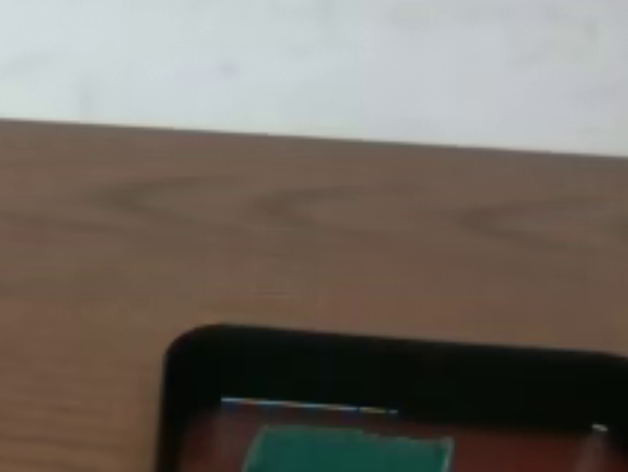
| further back: point (499, 399) or point (113, 10) | Point (113, 10) |
| farther one between point (287, 449) and point (473, 98) | Point (473, 98) |
| distance between point (499, 399) and point (51, 429) | 0.171 m |
| camera depth of point (564, 328) | 0.465 m |
| less depth (point (199, 78) vs point (51, 429)) | Point (51, 429) |
